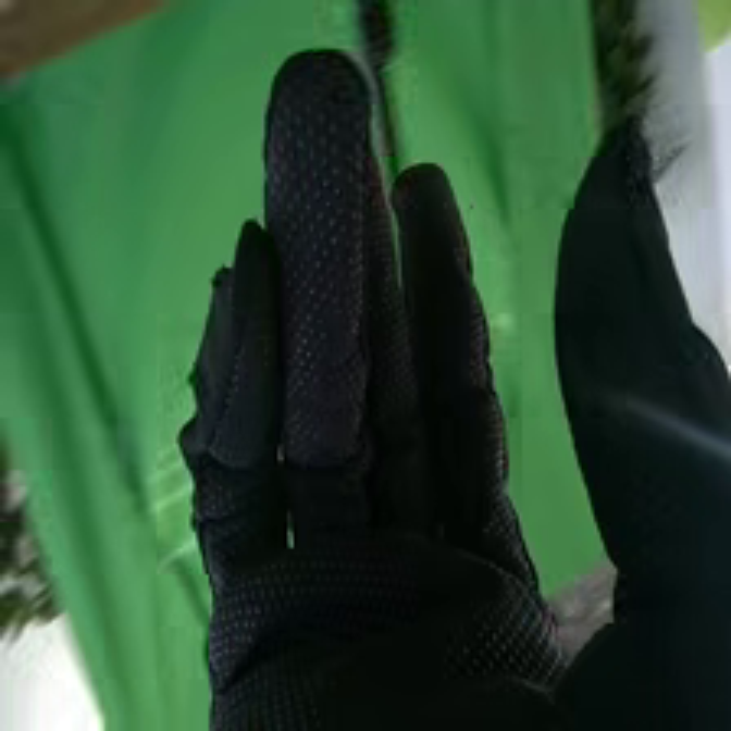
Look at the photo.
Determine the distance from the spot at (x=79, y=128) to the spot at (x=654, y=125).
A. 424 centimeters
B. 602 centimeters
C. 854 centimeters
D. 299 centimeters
D
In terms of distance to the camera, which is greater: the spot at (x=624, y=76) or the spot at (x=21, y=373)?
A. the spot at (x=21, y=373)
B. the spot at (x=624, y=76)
B
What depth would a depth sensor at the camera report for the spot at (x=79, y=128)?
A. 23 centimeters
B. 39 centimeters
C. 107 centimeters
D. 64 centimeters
C
